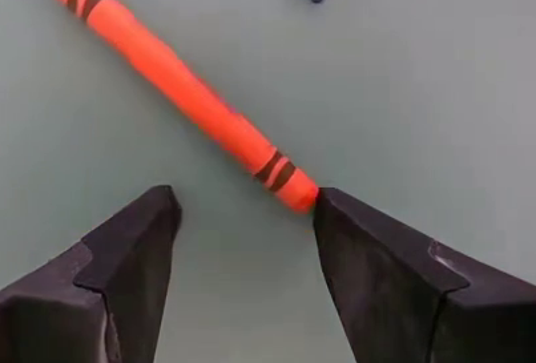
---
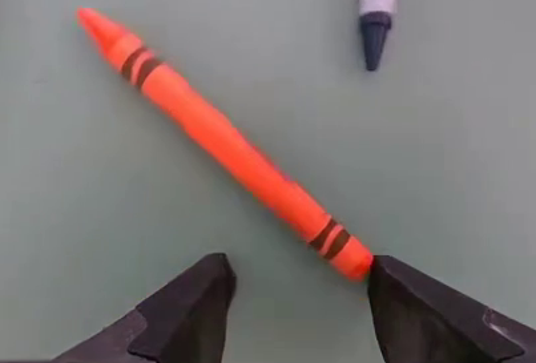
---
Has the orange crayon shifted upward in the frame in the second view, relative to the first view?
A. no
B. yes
A
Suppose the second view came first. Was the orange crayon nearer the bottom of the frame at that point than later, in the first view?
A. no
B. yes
B
